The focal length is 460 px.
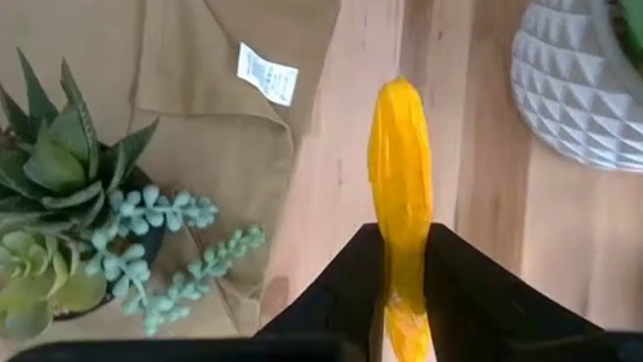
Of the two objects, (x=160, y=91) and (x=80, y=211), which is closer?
(x=80, y=211)

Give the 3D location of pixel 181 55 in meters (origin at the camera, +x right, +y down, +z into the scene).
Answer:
(-0.089, -0.081, 0.301)

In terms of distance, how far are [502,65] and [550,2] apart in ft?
0.274

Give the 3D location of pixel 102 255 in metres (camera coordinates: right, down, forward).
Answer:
(-0.111, 0.038, 0.245)

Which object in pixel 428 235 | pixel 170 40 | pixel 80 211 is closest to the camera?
pixel 428 235

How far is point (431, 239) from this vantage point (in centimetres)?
9.4

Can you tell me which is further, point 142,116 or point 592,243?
point 142,116

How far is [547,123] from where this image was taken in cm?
24.2

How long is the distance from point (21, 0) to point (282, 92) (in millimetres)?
195

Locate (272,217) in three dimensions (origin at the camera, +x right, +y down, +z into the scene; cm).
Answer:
(-3.1, 2.3, 30.1)

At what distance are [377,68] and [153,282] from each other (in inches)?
7.83

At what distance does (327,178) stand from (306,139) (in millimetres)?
29

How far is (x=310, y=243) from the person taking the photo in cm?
29.9

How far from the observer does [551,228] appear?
0.900ft

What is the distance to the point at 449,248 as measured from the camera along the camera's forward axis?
8.9 cm

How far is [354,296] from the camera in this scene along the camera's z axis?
0.230 ft

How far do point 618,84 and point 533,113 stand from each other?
9.3 cm

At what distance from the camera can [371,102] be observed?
0.294 meters

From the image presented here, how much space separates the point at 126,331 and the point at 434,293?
279mm

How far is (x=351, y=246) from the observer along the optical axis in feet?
0.303

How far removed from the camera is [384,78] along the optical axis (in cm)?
29.3

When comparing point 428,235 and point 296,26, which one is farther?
point 296,26

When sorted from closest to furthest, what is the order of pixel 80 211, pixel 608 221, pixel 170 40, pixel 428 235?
1. pixel 428 235
2. pixel 80 211
3. pixel 608 221
4. pixel 170 40
